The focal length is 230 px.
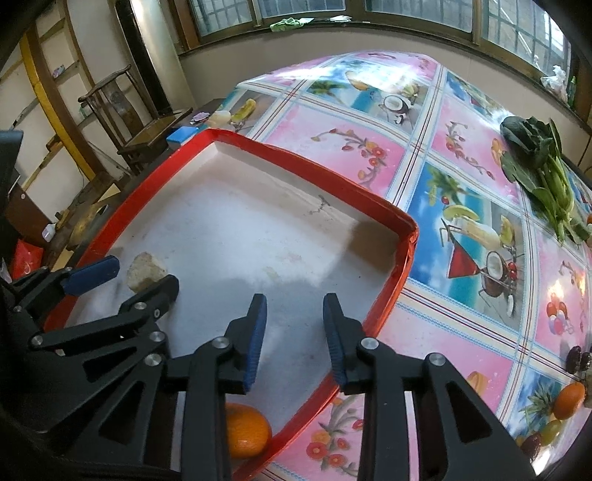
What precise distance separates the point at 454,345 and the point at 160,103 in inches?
68.90

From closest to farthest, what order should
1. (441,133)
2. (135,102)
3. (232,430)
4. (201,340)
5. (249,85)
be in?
(232,430), (201,340), (441,133), (249,85), (135,102)

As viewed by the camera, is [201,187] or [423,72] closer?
[201,187]

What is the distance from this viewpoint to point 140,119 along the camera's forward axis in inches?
42.58

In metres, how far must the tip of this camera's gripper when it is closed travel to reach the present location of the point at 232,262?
0.048

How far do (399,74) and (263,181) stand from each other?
0.766ft

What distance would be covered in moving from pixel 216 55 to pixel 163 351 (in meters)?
1.639

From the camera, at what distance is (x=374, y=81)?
0.656 ft

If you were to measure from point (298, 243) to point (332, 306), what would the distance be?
53 mm

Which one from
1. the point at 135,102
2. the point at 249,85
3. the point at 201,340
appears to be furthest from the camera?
the point at 135,102

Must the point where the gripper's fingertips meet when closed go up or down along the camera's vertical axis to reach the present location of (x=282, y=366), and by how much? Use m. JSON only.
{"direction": "down", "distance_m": 0.028}

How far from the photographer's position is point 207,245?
0.148m

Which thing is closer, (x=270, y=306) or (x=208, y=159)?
(x=270, y=306)

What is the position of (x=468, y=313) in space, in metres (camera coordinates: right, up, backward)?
(0.110, -0.044, -0.106)

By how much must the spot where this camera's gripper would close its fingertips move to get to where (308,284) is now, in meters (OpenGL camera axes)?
(0.007, 0.013, 0.000)

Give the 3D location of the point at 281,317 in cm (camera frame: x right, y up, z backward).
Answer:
(-0.7, -4.1, -12.1)

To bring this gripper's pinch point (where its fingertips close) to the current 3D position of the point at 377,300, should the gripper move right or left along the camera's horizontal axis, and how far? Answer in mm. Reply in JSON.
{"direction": "right", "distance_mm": 44}

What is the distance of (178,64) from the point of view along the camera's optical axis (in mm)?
1051

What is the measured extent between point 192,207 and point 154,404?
0.493 feet

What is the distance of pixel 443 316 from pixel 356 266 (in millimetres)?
64

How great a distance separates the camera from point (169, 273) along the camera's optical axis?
14.1cm

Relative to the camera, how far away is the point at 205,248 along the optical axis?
14.7cm

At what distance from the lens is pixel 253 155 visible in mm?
169

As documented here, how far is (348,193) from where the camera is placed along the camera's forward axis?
0.446 ft

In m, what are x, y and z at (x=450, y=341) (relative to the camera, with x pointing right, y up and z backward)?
(0.092, -0.057, -0.101)

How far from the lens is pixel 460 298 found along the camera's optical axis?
0.113 meters

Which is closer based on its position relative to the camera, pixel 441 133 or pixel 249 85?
pixel 441 133
